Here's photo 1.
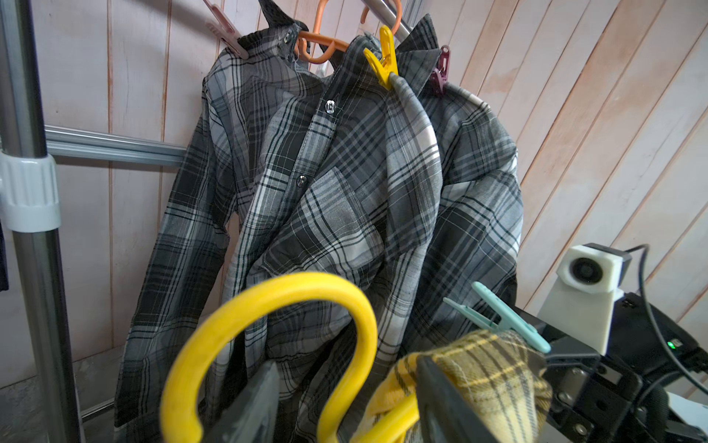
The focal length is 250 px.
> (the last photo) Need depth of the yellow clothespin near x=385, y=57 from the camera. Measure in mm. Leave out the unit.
215
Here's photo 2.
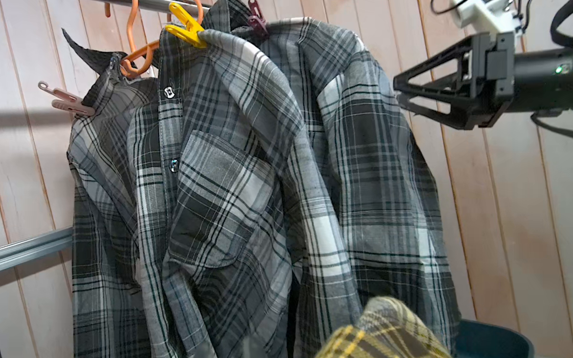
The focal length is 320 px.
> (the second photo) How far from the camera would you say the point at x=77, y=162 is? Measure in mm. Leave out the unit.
424
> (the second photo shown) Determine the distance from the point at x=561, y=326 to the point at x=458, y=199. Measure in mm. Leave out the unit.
255
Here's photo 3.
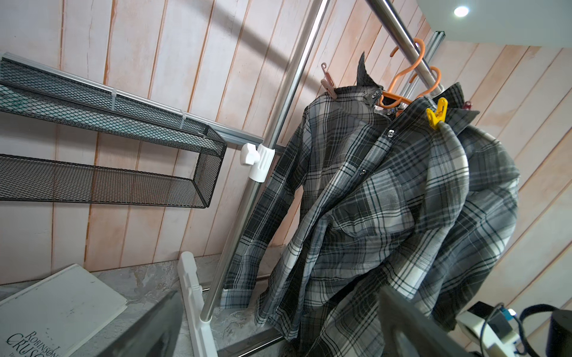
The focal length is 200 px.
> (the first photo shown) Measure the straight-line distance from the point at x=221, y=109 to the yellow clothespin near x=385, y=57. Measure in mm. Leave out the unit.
251
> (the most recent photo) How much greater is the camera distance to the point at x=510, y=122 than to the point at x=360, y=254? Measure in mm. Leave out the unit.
239
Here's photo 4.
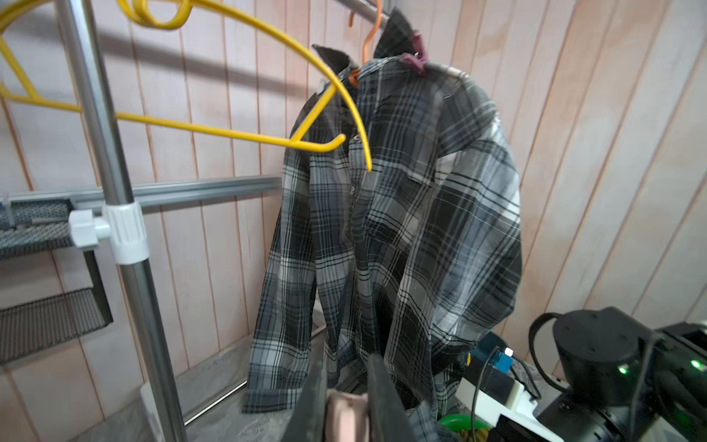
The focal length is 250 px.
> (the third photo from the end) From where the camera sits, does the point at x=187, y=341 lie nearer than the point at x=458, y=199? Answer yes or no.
yes
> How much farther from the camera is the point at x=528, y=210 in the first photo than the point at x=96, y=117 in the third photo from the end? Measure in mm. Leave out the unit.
189
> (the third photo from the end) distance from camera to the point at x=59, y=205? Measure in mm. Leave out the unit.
486
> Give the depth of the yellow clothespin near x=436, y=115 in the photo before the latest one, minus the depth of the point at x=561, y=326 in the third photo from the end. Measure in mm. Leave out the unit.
-369
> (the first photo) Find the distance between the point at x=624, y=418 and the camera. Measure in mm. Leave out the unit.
182
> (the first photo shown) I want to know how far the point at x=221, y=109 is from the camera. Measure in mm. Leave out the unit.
350
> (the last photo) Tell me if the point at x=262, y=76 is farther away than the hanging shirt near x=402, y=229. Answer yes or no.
yes
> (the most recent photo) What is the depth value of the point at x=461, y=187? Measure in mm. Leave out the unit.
287
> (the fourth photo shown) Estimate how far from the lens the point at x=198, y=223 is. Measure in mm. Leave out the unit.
496
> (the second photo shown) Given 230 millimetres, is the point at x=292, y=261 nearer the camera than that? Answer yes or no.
no
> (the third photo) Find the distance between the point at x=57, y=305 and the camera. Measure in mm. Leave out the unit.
363
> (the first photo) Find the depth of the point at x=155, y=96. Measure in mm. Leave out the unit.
390
